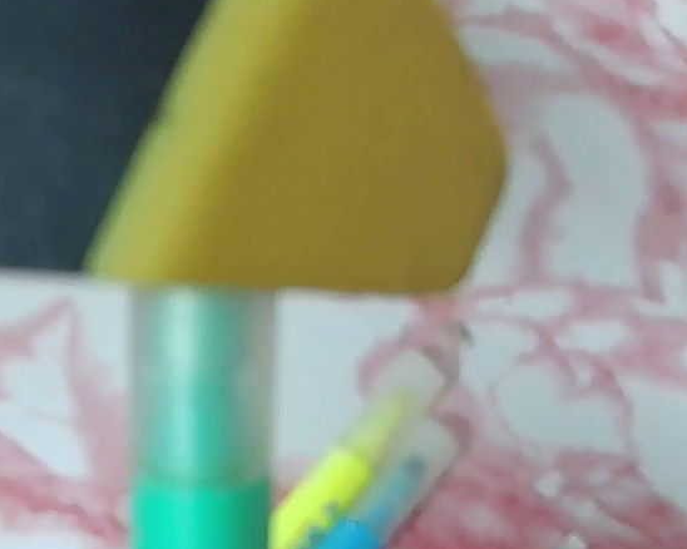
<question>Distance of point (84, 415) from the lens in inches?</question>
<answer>10.2 in</answer>
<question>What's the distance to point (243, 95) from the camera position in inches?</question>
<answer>2.1 in</answer>
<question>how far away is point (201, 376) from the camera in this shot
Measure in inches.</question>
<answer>2.9 in</answer>
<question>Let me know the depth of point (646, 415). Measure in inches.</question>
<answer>9.3 in</answer>
